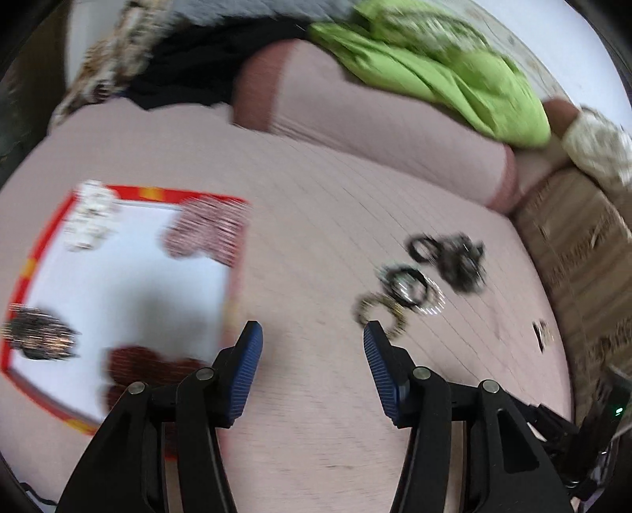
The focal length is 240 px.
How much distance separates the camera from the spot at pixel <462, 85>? 35.9 cm from the camera.
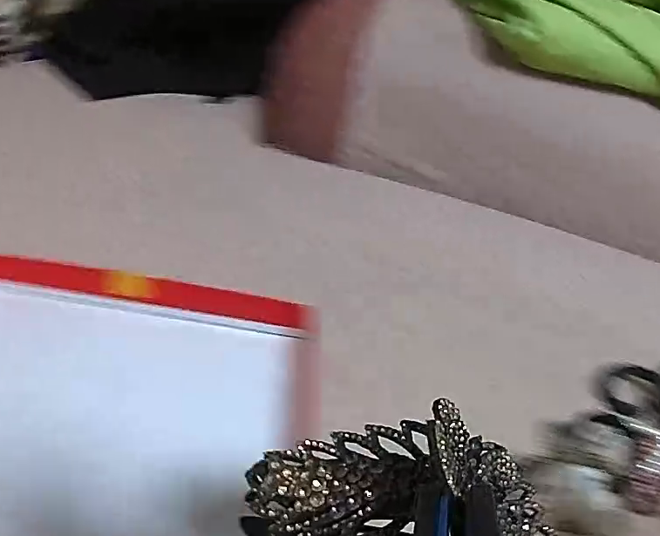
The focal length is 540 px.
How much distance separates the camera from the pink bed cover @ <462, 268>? 45.3 cm from the camera.
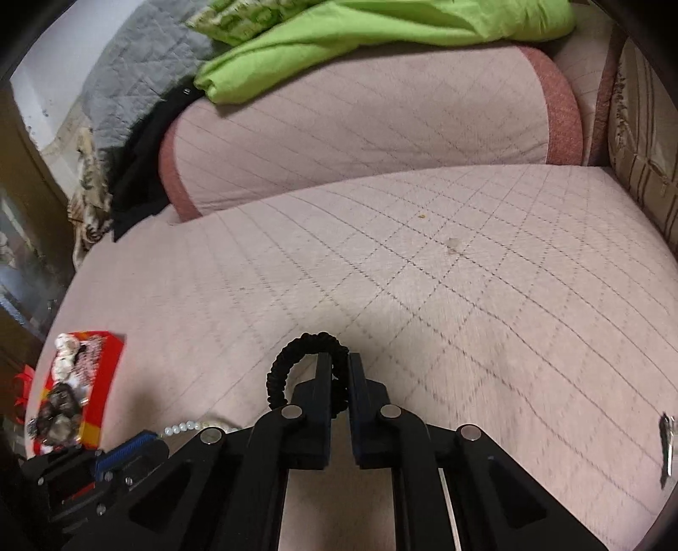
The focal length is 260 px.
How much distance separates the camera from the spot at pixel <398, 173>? 32.0 cm from the camera.
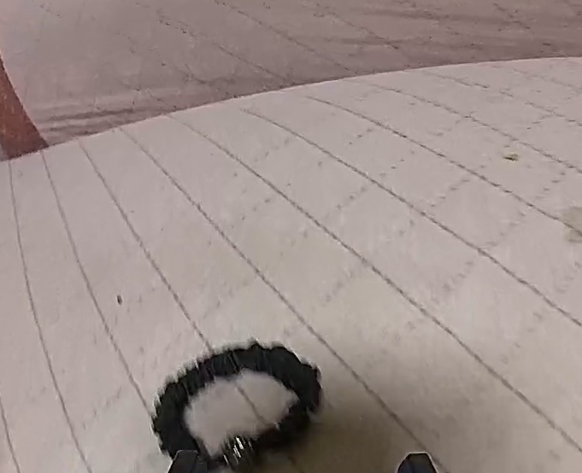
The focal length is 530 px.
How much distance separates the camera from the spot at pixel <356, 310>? 19.3 cm from the camera.
